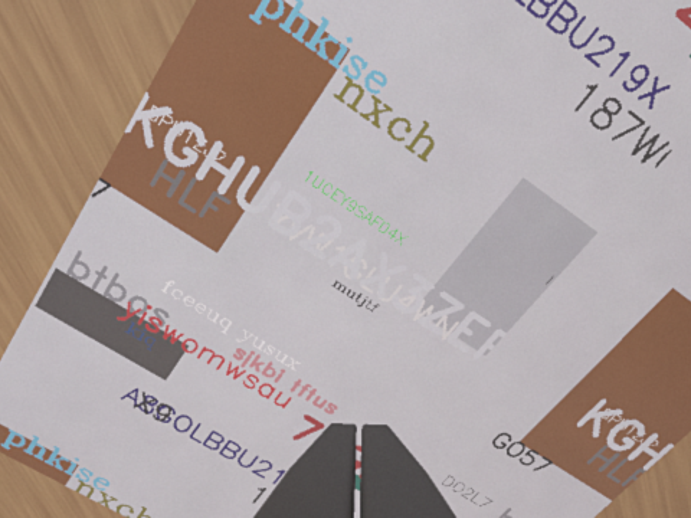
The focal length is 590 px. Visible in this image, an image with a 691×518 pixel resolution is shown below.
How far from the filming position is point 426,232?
0.181 metres

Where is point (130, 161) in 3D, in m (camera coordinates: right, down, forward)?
(-0.064, -0.029, 0.177)

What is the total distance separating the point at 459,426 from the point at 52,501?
0.516ft

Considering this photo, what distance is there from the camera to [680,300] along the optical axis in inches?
7.30

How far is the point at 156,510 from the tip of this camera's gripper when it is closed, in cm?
14.9

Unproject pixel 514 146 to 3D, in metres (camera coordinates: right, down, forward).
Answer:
(0.049, -0.033, 0.170)

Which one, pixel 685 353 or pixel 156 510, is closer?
pixel 685 353

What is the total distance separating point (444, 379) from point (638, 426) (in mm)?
71

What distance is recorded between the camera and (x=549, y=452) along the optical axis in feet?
0.685

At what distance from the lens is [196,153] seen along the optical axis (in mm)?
175

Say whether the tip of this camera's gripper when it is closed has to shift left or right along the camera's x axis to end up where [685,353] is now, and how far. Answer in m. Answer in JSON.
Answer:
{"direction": "right", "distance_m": 0.110}

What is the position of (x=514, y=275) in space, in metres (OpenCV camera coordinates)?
(0.053, 0.005, 0.185)

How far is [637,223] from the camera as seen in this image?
177 millimetres

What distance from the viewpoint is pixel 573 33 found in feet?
0.520

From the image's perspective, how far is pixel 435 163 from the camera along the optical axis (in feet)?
0.568

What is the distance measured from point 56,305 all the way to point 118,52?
3.36 inches

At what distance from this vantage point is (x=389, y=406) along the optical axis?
0.205 meters

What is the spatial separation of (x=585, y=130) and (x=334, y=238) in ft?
0.262

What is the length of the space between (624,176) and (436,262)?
0.060m

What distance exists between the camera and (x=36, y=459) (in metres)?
0.220

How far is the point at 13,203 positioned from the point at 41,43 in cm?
5.0
